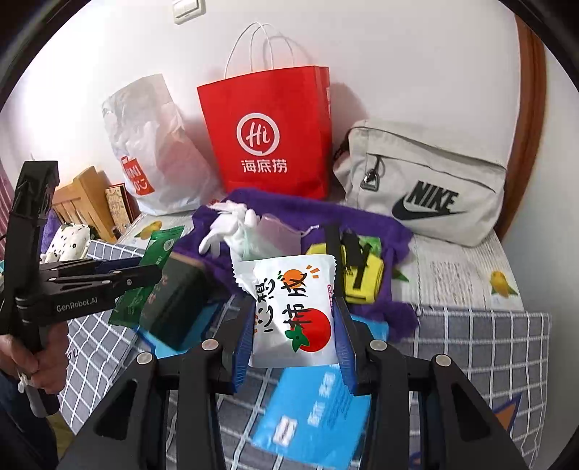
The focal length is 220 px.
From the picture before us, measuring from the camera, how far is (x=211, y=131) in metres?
0.382

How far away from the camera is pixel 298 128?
338 mm

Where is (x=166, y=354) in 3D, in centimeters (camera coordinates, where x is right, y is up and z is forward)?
(-17.8, -15.1, 24.6)

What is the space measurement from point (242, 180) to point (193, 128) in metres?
0.240

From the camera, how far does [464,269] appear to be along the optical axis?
298mm

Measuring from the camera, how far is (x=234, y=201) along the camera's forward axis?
44.8 centimetres

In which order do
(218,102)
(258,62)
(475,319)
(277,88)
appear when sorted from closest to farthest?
(475,319)
(277,88)
(218,102)
(258,62)

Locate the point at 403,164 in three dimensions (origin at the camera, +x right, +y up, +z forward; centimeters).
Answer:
(18.1, 13.5, 32.0)

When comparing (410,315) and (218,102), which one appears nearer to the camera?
(410,315)

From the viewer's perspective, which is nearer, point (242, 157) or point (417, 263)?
point (417, 263)

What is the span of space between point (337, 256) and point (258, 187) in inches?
9.52

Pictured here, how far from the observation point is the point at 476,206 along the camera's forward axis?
0.293m

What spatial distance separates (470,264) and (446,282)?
80mm

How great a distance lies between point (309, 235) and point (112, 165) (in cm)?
86.6

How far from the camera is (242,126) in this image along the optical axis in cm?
35.7

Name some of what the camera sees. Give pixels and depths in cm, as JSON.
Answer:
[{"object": "grey Nike bag", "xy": [423, 184], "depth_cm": 31.4}, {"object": "blue tissue pack", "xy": [315, 416], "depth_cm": 14.5}]

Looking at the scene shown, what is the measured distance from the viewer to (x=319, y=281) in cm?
11.9

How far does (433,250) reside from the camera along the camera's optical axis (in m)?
0.339
